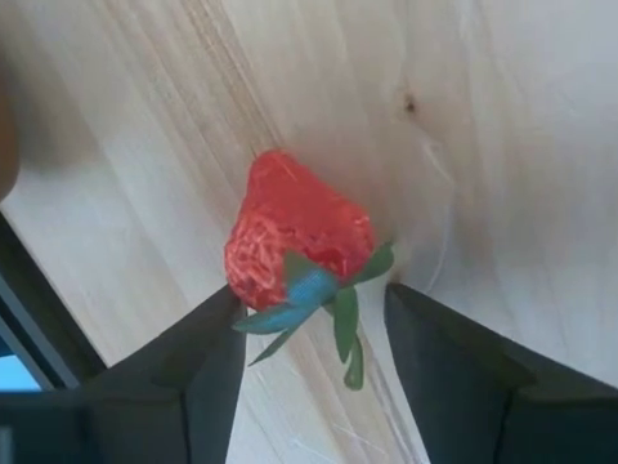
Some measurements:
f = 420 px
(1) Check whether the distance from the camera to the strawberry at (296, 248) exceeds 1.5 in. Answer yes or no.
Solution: yes
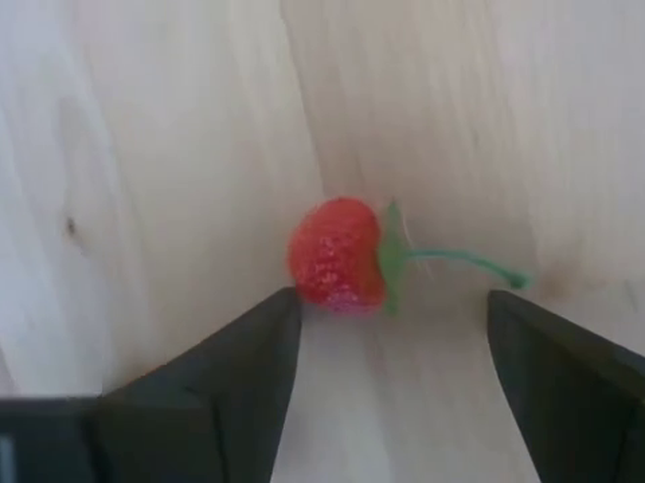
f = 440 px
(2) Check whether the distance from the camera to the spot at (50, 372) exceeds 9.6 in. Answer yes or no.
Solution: no
